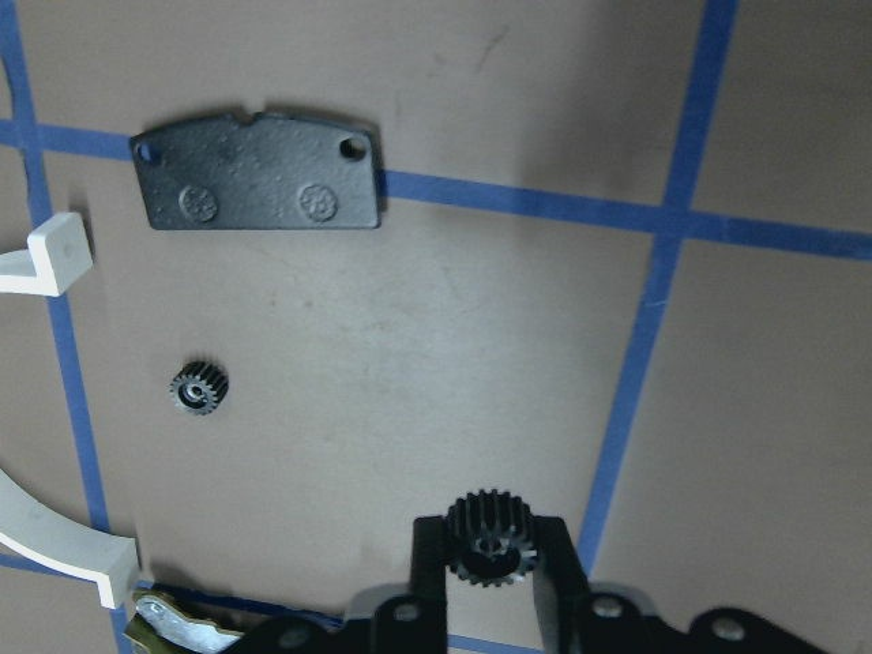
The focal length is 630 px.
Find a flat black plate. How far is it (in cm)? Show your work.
Pixel: (259, 170)
Edges: (258, 112), (258, 229)
Size in pixels = 229 - 112 = 117 px
True size: about 4.1 cm
Depth = focal length * true size / size in pixels = 630 * 4.1 / 117 = 22.1 cm
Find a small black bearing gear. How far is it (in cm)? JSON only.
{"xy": [488, 529], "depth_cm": 14.5}
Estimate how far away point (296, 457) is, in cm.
29.0
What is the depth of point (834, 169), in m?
0.210
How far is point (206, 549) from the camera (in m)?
0.323
